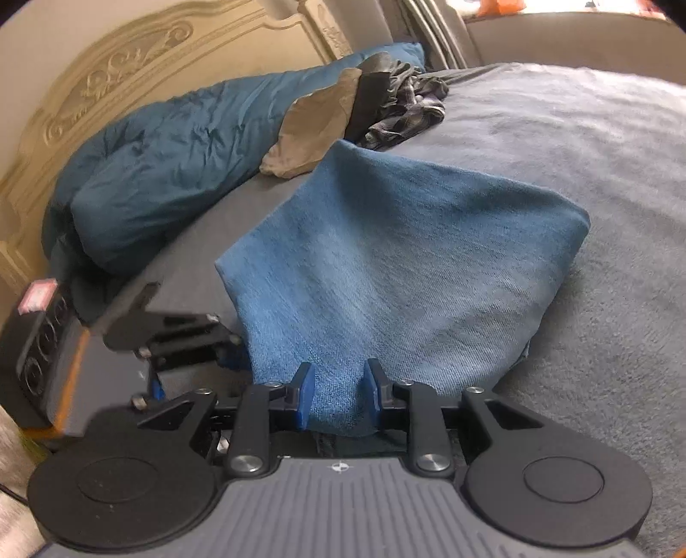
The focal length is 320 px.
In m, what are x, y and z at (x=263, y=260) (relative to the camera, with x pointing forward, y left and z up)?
(0.216, 0.053, 0.023)

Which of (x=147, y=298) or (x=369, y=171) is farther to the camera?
(x=147, y=298)

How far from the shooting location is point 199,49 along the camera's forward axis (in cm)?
91.9

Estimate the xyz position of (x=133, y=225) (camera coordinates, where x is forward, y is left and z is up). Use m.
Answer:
(0.625, 0.481, 0.161)

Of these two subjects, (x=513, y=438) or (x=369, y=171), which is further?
(x=369, y=171)

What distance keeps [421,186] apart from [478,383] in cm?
12.1

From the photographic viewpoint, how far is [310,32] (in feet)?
3.571

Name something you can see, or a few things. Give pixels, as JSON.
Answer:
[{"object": "grey bedspread", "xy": [600, 150]}]

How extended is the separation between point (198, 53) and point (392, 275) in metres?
1.362

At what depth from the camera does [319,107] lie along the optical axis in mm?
604

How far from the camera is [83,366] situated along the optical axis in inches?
5.87

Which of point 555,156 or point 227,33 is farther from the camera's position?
point 227,33

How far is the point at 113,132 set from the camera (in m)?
0.781

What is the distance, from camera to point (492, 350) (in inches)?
5.06

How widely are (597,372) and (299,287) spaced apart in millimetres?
176

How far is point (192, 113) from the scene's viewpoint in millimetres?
764

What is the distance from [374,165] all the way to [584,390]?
0.186 m

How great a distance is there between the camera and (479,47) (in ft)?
3.663
